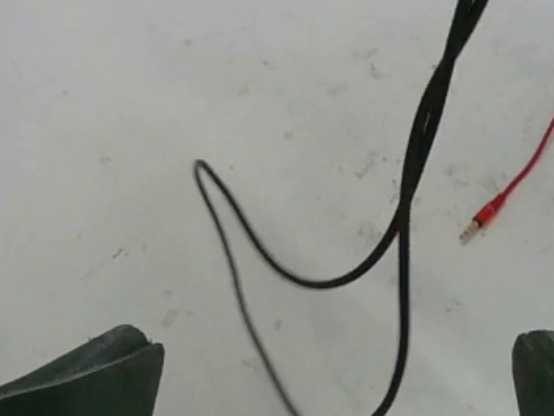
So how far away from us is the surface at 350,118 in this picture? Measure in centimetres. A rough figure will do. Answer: 45
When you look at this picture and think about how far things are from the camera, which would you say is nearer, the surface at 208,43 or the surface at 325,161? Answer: surface at 325,161
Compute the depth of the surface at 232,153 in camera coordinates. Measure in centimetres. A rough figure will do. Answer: 46
